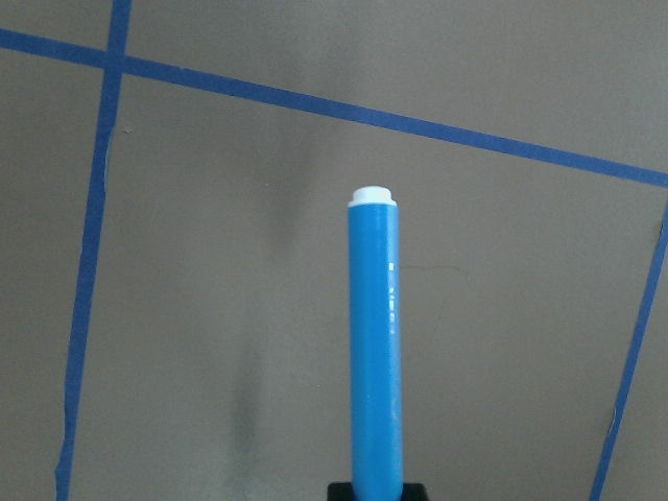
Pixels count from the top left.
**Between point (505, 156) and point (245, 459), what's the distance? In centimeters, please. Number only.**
27.8

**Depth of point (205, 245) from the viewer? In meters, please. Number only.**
0.307

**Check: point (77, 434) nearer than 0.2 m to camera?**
no

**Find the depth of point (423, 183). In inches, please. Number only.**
12.9

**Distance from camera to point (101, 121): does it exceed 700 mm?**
no

